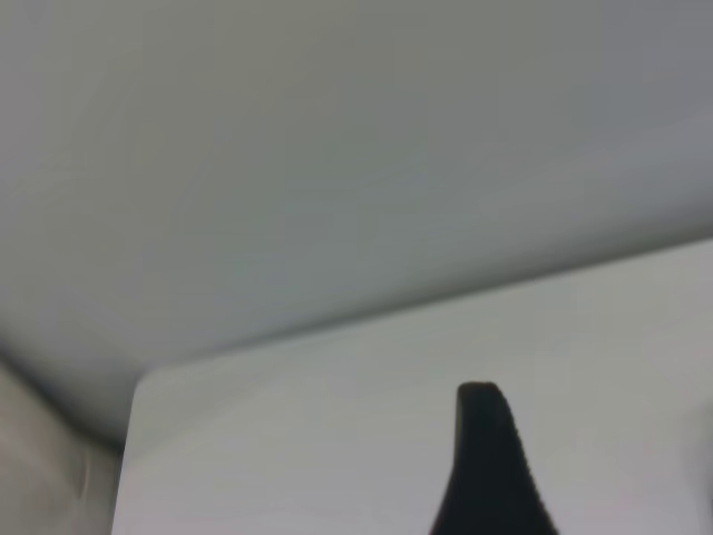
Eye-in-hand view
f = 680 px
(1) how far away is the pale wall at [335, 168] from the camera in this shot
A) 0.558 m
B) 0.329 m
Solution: A
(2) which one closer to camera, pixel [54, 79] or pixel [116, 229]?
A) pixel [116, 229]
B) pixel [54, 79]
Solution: B
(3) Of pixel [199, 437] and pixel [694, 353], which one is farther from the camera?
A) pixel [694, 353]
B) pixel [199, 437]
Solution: B
